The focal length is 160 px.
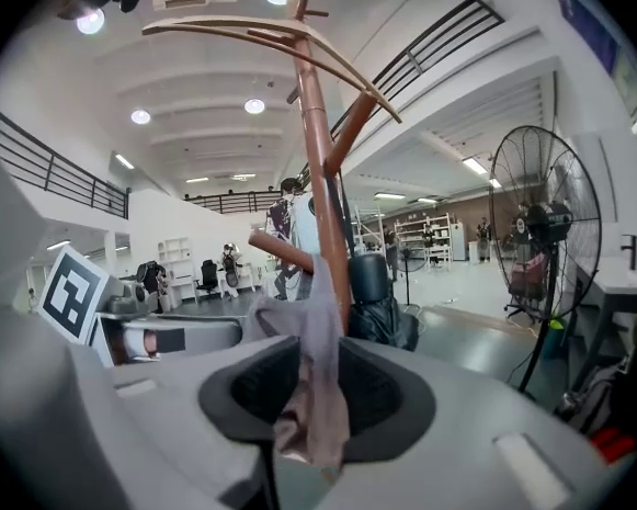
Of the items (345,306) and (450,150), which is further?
(450,150)

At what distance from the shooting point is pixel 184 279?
11.994 feet

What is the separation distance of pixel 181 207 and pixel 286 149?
3.81 metres

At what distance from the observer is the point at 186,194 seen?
17.178 feet

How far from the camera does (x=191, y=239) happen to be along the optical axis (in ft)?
12.80

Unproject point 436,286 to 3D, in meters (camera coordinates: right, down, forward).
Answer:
(2.718, 0.728, 3.281)

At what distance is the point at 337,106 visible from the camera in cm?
307.8

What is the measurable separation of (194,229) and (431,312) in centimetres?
580.4

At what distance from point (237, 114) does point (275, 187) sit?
2989mm

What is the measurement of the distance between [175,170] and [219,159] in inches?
70.26

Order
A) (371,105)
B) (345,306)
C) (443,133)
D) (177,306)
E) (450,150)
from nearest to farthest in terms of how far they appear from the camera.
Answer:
1. (371,105)
2. (345,306)
3. (443,133)
4. (450,150)
5. (177,306)

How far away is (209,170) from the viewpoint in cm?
516.8

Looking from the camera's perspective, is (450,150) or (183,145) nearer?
(450,150)

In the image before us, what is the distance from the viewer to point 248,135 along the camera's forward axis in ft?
14.92

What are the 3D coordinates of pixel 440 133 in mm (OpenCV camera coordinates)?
(1914, -1935, 1906)

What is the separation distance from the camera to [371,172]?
337.9 cm

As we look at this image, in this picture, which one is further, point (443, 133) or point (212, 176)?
point (212, 176)

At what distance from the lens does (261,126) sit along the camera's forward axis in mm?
4300

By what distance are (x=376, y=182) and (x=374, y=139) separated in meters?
1.80

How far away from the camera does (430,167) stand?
9.919 feet

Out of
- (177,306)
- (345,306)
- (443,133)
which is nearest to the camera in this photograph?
(345,306)

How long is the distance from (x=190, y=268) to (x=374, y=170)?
511.6 cm

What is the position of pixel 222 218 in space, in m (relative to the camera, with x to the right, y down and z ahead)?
(-3.035, -1.143, 4.736)
